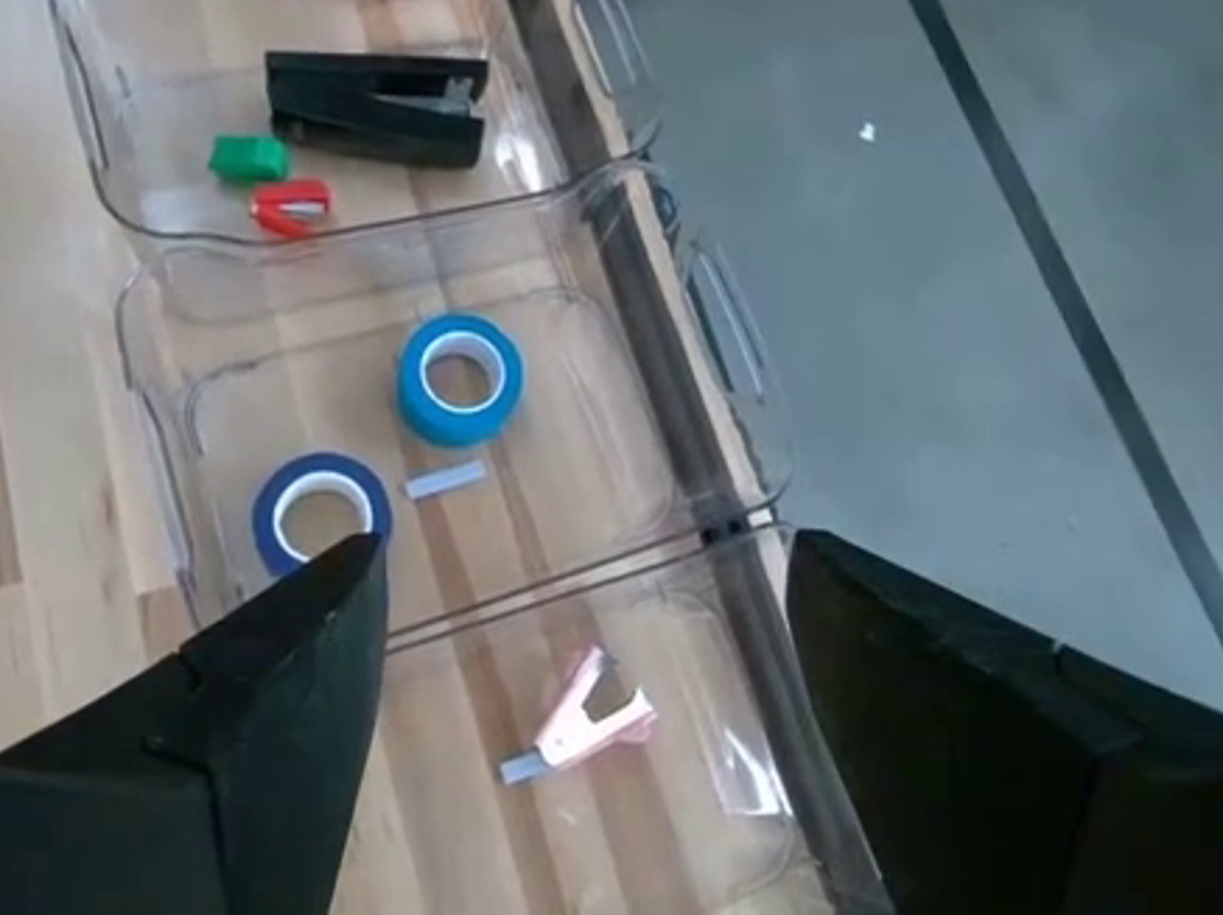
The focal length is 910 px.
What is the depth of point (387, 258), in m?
0.491
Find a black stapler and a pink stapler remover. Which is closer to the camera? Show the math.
Black stapler: pixel (365, 104), depth: about 48.1 cm
Pink stapler remover: pixel (575, 734), depth: about 42.2 cm
Compare the depths: 42.2 < 48.1
Closer: pink stapler remover
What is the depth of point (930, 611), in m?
0.081
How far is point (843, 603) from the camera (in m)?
0.090
